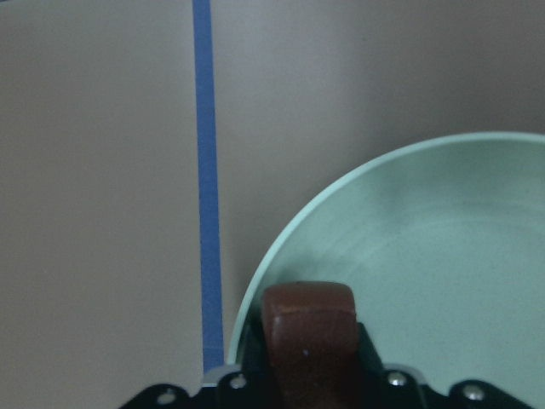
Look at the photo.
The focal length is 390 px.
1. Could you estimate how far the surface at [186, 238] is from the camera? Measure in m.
around 0.191 m
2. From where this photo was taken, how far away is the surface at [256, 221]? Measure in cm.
around 18.6 cm
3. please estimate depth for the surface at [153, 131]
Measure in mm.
around 205 mm
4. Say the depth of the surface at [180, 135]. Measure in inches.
around 8.0 in
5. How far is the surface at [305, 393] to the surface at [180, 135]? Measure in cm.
around 13.6 cm
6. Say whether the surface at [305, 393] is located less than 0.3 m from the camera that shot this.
yes
